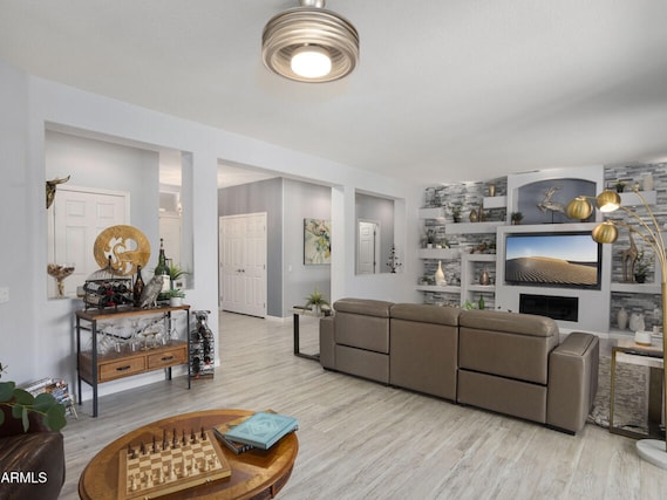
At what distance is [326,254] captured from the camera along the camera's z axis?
7815 millimetres

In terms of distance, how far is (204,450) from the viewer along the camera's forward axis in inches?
61.9

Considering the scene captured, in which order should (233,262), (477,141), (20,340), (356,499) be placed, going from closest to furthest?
(356,499) → (20,340) → (477,141) → (233,262)

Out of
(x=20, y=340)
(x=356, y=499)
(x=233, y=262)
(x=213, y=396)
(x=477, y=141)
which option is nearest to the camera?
(x=356, y=499)

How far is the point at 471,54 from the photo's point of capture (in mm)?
2661

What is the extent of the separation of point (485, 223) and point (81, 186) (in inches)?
248

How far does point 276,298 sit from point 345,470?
16.1 ft

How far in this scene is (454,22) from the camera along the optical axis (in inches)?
90.5

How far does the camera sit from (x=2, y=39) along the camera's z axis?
255 cm

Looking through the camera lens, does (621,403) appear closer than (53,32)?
No

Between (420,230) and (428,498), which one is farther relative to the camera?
(420,230)

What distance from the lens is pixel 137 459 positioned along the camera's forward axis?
1.50 meters

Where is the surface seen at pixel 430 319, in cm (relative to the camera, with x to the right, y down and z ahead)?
(85, 60, 342)

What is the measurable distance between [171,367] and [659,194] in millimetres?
7069

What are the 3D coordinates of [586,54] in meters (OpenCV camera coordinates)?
(1.70, -1.31, 2.63)

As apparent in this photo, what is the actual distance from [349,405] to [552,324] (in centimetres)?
174

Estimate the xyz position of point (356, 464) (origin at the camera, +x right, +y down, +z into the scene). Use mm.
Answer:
(148, 1339, 2463)

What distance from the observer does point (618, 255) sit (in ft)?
20.0

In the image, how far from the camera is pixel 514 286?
22.3 feet

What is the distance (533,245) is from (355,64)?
5.86 metres

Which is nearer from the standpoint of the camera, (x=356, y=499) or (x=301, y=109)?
(x=356, y=499)

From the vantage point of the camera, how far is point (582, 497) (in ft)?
7.02

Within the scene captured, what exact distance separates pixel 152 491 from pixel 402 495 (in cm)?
140
